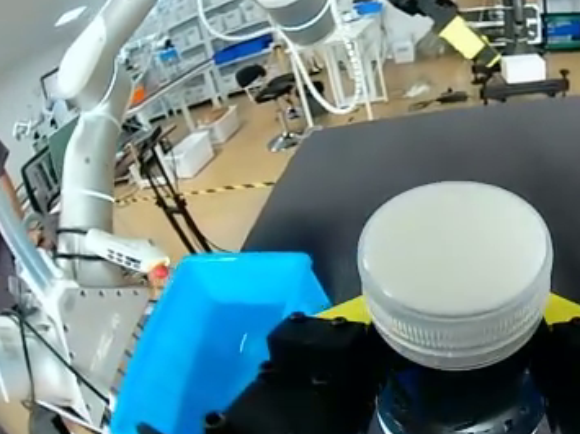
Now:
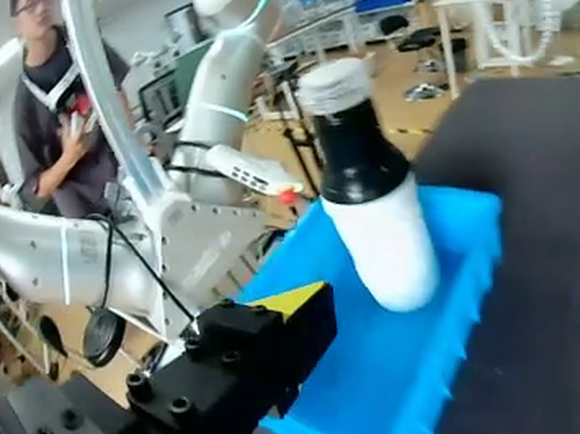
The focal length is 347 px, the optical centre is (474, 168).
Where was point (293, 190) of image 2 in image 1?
[163, 264]
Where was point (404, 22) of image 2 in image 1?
[261, 70]
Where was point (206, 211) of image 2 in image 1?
[94, 295]
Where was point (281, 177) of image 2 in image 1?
[151, 253]
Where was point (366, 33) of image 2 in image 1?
[228, 85]
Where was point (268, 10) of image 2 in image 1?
[120, 86]
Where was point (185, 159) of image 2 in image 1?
[67, 246]
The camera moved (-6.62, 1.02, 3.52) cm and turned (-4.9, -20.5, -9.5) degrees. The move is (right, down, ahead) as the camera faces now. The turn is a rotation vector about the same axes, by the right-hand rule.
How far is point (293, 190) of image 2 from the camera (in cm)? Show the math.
In image 1: (163, 264)
Lens distortion: too large to triangulate
Estimated depth ≈ 47.4 cm
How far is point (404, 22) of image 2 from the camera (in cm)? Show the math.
In image 1: (261, 70)
Lens distortion: too large to triangulate
Estimated depth ≈ 257.9 cm
